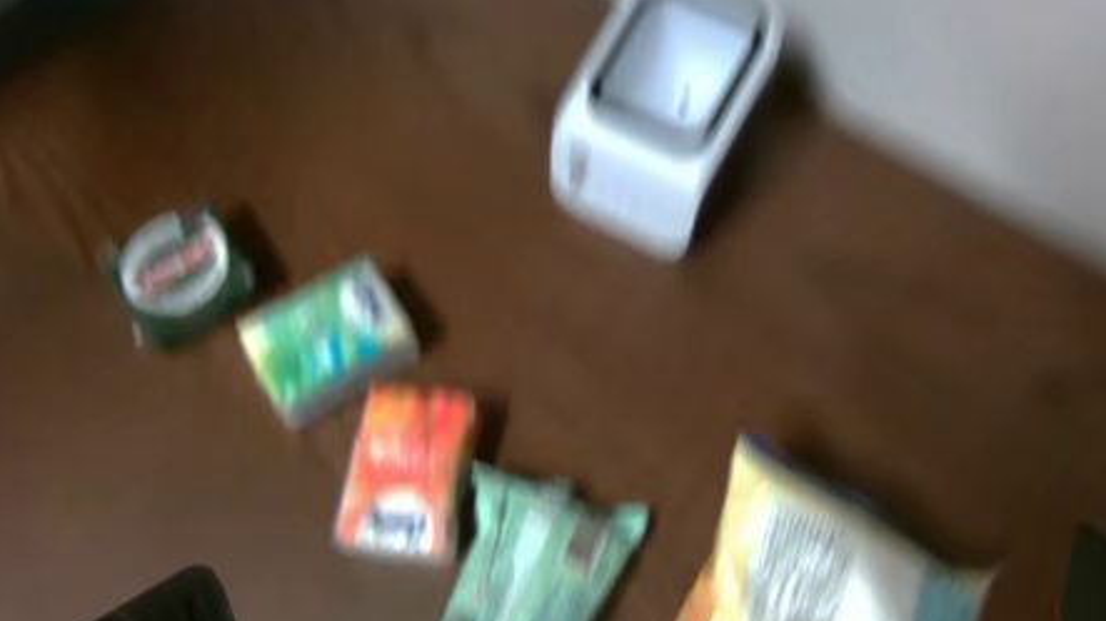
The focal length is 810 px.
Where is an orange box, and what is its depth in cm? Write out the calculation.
Location: (418, 422)
Endpoints: (393, 553), (418, 388)
Span in pixels = √((418 − 393)² + (553 − 388)²) = 167 px
True span ≈ 7.5 cm
Depth = focal length × true span / span in pixels = 810 × 7.5 / 167 = 36.4 cm
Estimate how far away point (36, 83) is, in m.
0.503
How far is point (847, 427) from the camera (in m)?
0.403
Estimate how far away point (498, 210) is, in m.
0.460
